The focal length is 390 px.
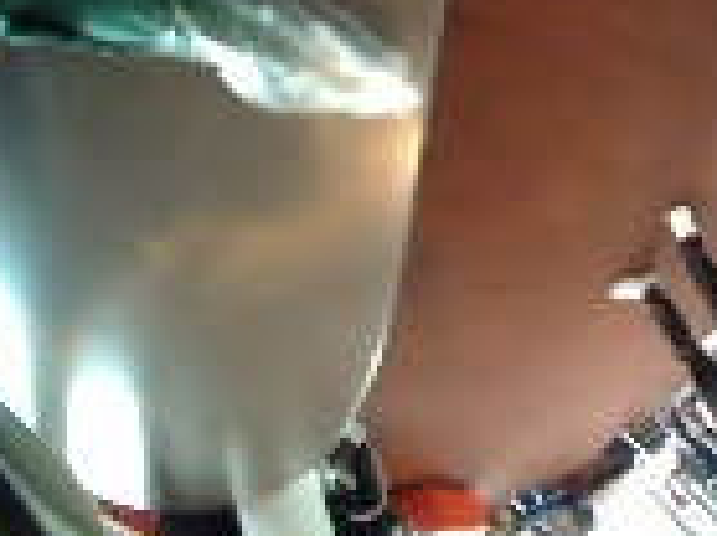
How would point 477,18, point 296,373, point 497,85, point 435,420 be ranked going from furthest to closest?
point 435,420 > point 497,85 > point 477,18 > point 296,373

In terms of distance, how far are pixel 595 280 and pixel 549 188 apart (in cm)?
63.8

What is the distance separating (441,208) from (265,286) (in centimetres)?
99.7

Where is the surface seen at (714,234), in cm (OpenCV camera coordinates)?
(172.3, -0.1, 145.9)

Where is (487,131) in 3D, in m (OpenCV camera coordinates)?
(0.302, -0.328, 0.905)

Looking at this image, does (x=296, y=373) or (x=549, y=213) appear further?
(x=549, y=213)

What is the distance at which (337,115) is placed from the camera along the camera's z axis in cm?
8.7

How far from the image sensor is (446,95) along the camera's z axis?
0.832 m

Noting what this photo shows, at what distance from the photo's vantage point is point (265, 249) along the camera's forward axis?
11.6 centimetres

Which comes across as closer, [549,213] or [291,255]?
[291,255]

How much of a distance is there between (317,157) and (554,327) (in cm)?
177.2

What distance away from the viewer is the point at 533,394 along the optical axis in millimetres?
2093

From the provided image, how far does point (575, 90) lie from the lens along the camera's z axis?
32.37 inches

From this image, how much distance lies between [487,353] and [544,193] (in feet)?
2.703

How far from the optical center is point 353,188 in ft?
0.334

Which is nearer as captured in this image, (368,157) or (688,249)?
(368,157)

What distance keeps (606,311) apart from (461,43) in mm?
1496

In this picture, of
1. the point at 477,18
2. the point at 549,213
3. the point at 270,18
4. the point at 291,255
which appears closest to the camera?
the point at 270,18

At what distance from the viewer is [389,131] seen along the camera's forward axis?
0.297ft

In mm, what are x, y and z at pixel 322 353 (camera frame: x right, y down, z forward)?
(-14, 29, 152)

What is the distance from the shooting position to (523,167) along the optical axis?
39.25 inches

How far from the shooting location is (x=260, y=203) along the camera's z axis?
0.343 ft

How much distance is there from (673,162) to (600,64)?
608mm
